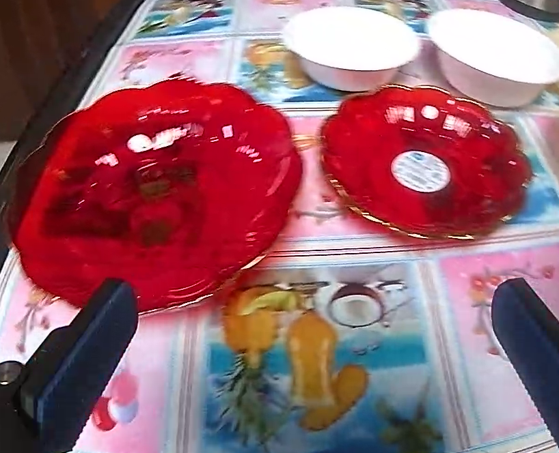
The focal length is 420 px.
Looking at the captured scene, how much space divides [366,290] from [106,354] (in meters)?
0.19

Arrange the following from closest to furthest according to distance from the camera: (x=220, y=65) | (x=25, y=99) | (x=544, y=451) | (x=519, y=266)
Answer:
1. (x=544, y=451)
2. (x=519, y=266)
3. (x=220, y=65)
4. (x=25, y=99)

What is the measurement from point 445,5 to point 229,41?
32.9cm

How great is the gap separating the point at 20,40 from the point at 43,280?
1414 millimetres

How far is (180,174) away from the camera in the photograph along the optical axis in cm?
31.9

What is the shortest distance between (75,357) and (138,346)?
6.52 inches

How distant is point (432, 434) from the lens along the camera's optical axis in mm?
196

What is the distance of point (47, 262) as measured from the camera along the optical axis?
0.777ft

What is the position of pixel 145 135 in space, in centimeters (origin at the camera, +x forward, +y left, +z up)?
(32.1, 10.9, 7.0)

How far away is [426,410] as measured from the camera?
0.21 metres

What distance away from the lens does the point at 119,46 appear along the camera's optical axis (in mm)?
457

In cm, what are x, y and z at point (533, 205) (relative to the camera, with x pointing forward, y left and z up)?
(28.8, -19.9, 1.1)

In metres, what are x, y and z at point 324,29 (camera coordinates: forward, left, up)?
(0.403, -0.046, 0.205)

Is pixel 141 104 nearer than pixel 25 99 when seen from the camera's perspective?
Yes

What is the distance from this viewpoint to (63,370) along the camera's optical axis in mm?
76

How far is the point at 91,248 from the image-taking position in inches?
10.98

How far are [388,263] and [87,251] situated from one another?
0.21 m

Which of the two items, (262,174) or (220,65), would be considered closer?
(262,174)

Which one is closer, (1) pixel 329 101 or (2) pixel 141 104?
(2) pixel 141 104

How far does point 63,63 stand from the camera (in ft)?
4.50

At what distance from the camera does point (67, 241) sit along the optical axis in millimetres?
279

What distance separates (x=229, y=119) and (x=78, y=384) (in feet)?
0.83

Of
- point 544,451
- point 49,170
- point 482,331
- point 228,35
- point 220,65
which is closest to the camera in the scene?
point 544,451
